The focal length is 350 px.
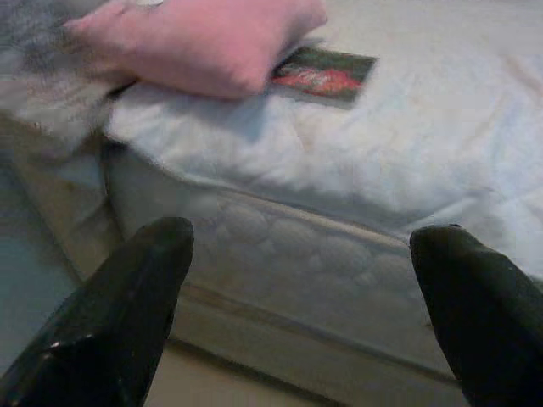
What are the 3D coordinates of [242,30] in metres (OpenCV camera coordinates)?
(-0.042, -0.234, 0.467)

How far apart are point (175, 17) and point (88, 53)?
13.1cm

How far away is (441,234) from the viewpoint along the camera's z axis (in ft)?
0.294

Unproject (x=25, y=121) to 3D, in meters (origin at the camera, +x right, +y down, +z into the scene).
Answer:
(-0.291, -0.097, 0.405)

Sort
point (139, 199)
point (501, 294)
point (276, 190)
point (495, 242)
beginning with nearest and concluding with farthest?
point (501, 294), point (495, 242), point (276, 190), point (139, 199)

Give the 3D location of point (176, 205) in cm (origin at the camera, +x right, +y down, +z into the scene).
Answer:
(-14.6, 0.2, 52.1)

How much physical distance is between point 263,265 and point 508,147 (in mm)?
357

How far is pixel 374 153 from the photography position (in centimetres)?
43.3

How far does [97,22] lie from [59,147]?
173mm

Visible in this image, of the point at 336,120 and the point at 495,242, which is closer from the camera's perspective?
the point at 495,242

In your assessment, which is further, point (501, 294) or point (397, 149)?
point (397, 149)

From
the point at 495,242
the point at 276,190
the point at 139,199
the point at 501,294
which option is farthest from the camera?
the point at 139,199

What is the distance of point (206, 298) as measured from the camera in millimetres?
640

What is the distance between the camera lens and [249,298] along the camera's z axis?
583 mm

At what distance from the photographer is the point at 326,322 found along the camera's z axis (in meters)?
0.539

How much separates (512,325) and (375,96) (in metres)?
0.505

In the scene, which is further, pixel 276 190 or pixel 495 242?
pixel 276 190

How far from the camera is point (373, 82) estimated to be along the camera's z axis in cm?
54.3

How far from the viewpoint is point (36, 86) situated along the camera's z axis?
445mm

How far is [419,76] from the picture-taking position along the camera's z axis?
58.9 cm

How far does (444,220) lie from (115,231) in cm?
53.8

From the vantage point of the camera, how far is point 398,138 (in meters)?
0.447

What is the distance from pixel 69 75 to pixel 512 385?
57.3 centimetres
